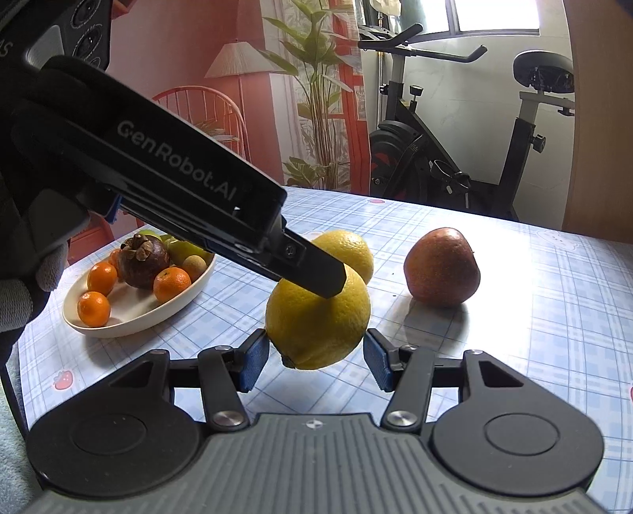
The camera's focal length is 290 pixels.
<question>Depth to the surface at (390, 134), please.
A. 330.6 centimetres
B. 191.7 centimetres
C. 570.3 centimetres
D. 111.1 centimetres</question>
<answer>D</answer>
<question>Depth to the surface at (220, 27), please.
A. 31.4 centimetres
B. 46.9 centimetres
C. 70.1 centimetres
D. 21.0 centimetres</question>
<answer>C</answer>
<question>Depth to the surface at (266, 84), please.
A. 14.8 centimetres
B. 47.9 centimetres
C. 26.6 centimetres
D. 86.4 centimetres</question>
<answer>D</answer>
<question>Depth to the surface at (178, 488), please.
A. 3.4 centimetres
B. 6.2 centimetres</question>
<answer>A</answer>
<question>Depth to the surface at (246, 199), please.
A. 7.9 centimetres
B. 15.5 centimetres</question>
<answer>A</answer>
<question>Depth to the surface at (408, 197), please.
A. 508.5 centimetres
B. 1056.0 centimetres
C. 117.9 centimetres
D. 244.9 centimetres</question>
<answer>C</answer>
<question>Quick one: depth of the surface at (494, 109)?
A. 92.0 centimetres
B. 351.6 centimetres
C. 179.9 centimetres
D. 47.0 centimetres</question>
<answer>A</answer>
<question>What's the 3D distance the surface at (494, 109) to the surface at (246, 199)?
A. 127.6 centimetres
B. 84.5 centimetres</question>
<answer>A</answer>
